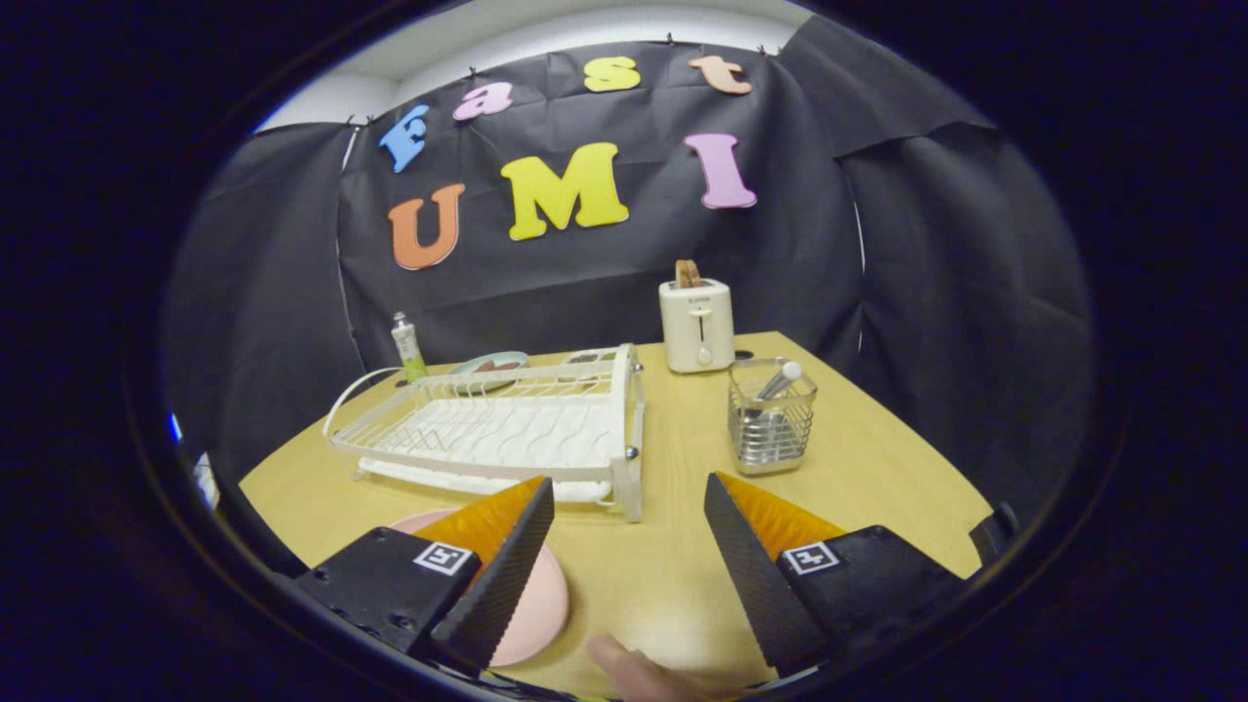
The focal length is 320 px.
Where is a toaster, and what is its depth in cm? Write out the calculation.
Pixel: (695, 308)
Edges: (663, 329), (732, 321)
Apparent size = √((732 − 663)² + (329 − 321)²) = 69 px
True size ≈ 12.1 cm
Distance from the camera = focal length × true size / apparent size = 320 × 12.1 / 69 = 56.1 cm
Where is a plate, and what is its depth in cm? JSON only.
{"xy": [509, 357], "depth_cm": 81.2}
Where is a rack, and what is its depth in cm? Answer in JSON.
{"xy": [479, 430], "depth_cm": 41.5}
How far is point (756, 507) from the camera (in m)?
0.10
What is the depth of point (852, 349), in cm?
83.9
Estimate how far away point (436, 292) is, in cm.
84.2
